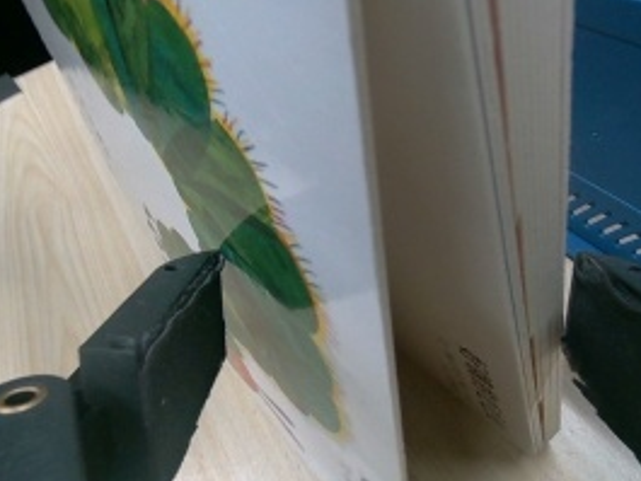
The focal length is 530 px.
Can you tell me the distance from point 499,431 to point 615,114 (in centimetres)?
9.8

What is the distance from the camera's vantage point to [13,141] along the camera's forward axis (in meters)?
0.36

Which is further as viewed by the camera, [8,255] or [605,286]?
[8,255]

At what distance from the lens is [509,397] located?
127mm

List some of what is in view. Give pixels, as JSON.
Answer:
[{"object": "book", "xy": [441, 201]}]

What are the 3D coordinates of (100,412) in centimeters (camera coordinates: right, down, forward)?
(-2.8, 2.2, 6.8)

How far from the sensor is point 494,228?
82 millimetres

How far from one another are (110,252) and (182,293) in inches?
7.54

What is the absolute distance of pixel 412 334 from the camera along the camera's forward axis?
157 mm

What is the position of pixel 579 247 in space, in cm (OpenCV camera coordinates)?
(9.3, 0.3, 18.3)

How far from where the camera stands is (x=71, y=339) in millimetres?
225

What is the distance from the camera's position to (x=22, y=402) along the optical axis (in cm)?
6.5

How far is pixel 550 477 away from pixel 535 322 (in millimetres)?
82

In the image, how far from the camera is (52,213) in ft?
0.96

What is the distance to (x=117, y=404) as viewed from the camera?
2.67 inches

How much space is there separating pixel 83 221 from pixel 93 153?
64 mm

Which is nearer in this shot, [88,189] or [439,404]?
[439,404]

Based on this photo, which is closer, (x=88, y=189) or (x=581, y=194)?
(x=581, y=194)
